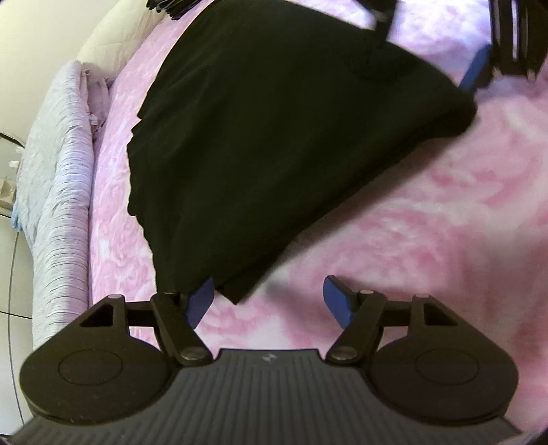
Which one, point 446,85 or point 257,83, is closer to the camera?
point 446,85

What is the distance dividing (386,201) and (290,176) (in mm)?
65

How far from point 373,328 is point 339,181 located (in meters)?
0.11

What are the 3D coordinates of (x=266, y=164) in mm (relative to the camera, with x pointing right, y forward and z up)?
(-4, 185, 45)

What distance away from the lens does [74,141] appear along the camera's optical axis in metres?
0.54

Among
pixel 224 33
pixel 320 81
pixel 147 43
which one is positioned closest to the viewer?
pixel 320 81

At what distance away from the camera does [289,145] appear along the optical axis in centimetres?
17.3

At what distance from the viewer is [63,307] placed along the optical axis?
310mm

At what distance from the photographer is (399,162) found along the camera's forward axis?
14.2 centimetres

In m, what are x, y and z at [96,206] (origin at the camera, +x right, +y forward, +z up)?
(-0.383, 0.468, 0.044)

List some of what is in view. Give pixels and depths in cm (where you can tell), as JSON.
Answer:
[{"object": "lilac ribbed quilt", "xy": [58, 192], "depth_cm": 43.4}, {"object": "pink rose-patterned bed cover", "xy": [428, 239]}, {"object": "folded black garment", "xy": [274, 136]}]

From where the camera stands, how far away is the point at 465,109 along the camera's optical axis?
0.368ft

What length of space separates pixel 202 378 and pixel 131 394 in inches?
0.75

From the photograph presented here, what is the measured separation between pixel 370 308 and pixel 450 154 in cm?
10.6

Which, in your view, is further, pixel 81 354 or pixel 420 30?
pixel 420 30

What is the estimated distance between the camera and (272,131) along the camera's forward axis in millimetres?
186

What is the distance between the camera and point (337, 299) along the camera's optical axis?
0.369 feet

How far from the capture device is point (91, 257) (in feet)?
1.33
